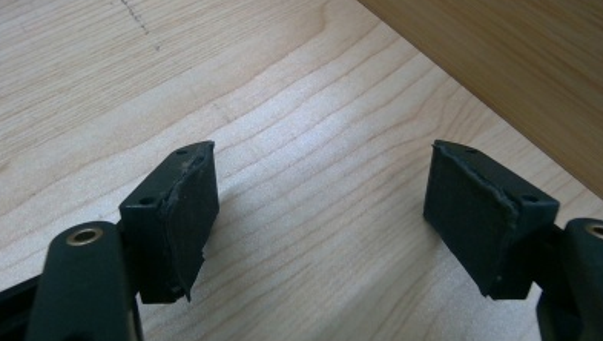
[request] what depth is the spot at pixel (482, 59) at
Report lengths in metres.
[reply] approximately 0.11 metres
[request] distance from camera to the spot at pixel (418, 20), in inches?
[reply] approximately 5 inches
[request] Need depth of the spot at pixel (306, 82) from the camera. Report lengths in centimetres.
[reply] approximately 13 centimetres
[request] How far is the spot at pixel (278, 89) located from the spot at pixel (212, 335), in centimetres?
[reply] approximately 8 centimetres
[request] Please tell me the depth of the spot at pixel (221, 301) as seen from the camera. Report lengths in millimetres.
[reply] approximately 91 millimetres
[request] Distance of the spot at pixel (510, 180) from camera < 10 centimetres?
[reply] yes
